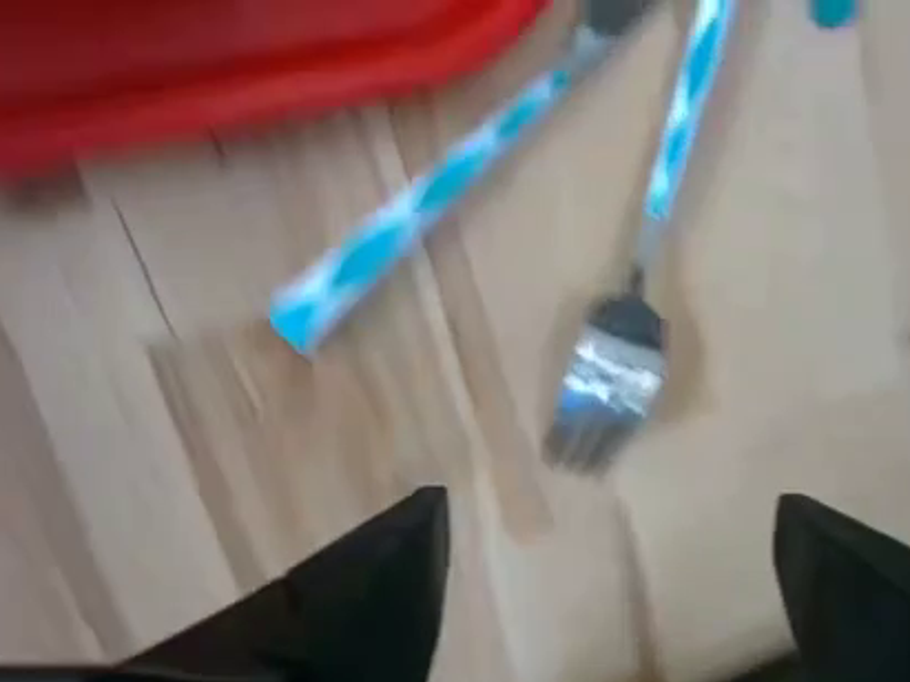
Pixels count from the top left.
Operator: Approach-axis distance from fingertips to the fork at [618, 364], please.
Robot: 15.3 cm ahead.
